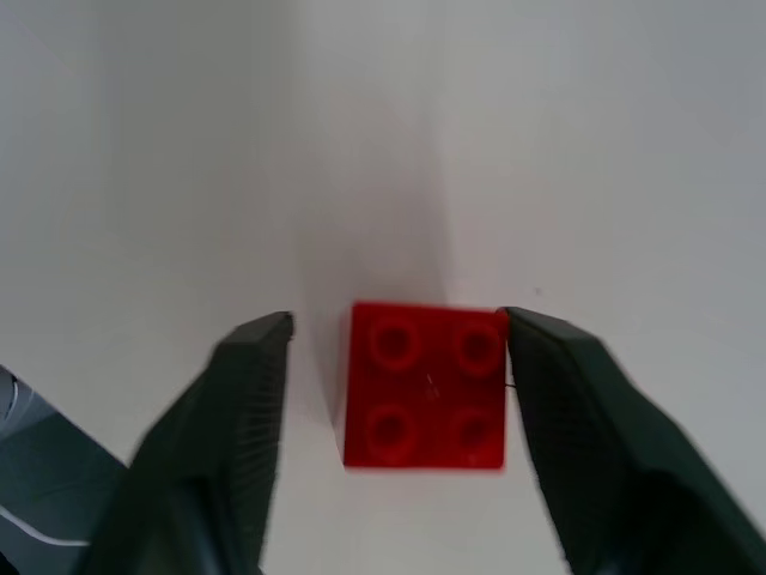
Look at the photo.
the red cube near (425,383) measured width: 0.031 metres.
